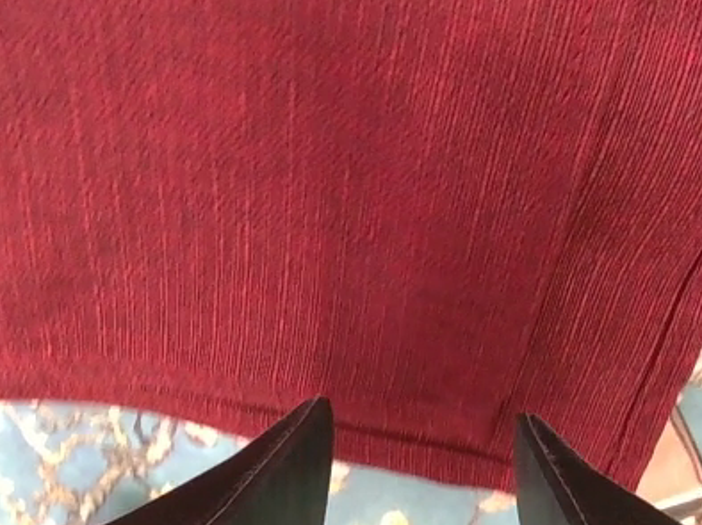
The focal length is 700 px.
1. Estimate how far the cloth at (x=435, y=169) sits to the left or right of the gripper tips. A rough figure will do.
4 millimetres to the right.
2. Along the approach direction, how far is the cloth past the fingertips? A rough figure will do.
26 millimetres.
